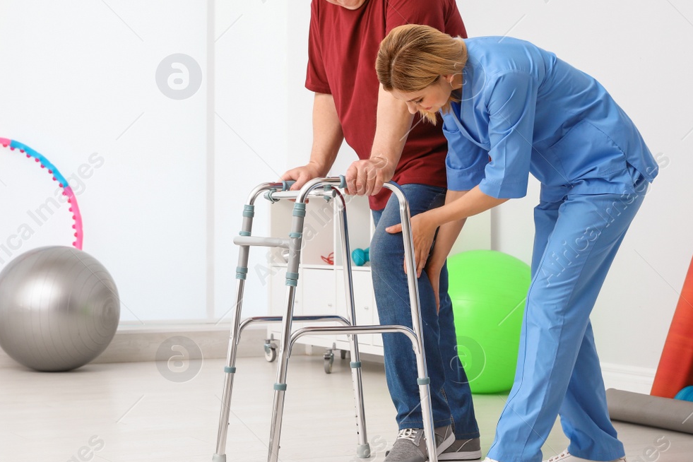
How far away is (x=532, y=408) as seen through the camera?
2.29m

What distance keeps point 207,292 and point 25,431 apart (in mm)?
2809

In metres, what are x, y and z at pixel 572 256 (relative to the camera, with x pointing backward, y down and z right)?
(-2.27, 0.06, 0.51)

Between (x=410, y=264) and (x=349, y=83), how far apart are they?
2.06ft

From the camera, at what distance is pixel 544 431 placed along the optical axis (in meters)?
2.31

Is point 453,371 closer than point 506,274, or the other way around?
point 453,371

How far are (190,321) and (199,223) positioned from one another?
1.94 ft

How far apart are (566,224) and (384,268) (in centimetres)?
51

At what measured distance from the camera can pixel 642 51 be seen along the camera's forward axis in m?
3.94

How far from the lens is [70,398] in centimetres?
411

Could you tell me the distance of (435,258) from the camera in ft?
8.36

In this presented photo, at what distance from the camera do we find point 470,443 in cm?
276

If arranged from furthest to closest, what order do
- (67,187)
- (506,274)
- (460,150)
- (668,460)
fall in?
(67,187)
(506,274)
(668,460)
(460,150)

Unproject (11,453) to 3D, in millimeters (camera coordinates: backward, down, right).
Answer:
(-2918, 650, -977)

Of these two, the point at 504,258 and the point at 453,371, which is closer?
the point at 453,371

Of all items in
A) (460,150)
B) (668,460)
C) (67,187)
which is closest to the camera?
(460,150)

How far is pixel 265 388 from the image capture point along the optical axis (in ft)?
14.4

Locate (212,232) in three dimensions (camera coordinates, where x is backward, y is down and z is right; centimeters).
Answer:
(-610, 1, -82)

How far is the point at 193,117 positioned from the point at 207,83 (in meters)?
0.23

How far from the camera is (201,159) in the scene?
19.9ft

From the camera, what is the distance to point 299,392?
4.29 meters

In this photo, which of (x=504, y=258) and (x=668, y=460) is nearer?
(x=668, y=460)

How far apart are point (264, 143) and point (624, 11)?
2.71 metres
